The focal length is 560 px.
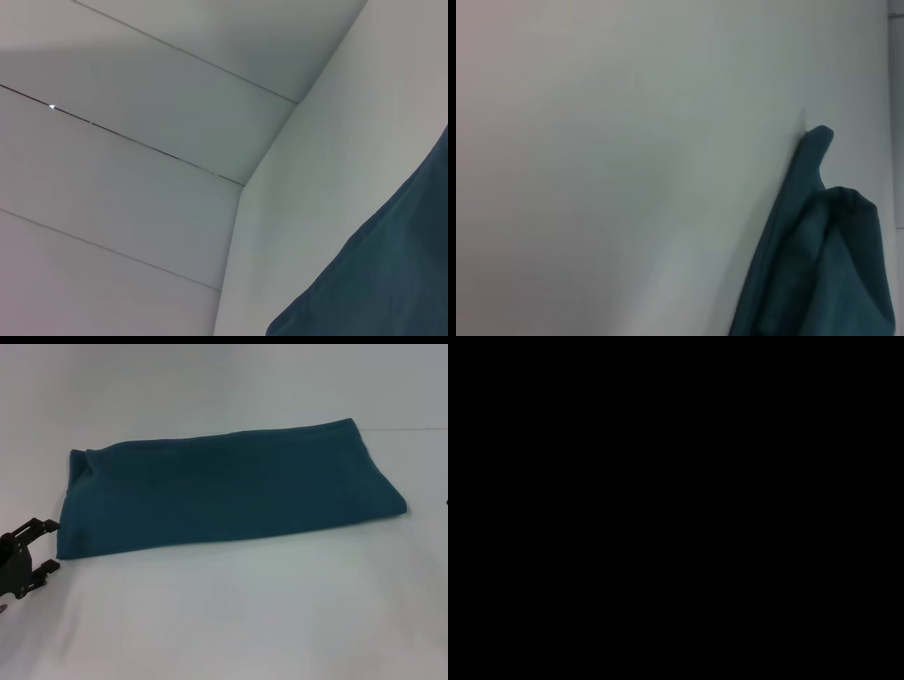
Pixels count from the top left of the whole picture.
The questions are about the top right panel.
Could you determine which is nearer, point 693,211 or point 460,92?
point 460,92

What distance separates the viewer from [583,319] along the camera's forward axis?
137 millimetres

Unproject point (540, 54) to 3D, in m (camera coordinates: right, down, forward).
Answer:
(-0.030, -0.025, 0.124)

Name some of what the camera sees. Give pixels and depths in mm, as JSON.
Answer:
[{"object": "shirt", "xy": [819, 297], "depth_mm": 254}]

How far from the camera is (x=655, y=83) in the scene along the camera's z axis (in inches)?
6.84

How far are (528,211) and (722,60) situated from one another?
5.12 inches

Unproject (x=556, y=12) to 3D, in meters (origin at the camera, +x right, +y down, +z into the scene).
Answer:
(-0.028, -0.035, 0.130)

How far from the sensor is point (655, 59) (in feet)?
0.571

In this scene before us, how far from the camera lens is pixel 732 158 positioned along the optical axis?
0.237 meters

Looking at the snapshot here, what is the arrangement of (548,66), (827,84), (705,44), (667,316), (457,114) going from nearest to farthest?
(457,114) < (548,66) < (667,316) < (705,44) < (827,84)

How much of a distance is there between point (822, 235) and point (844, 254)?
15mm

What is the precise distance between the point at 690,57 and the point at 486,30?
0.097 meters

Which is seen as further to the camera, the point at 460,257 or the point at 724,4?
the point at 724,4

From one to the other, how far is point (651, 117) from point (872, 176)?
602 mm

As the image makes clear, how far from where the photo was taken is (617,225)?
152 millimetres

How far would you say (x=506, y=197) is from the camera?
114 millimetres

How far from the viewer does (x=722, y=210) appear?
0.741 feet

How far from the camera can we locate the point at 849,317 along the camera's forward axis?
0.268 meters
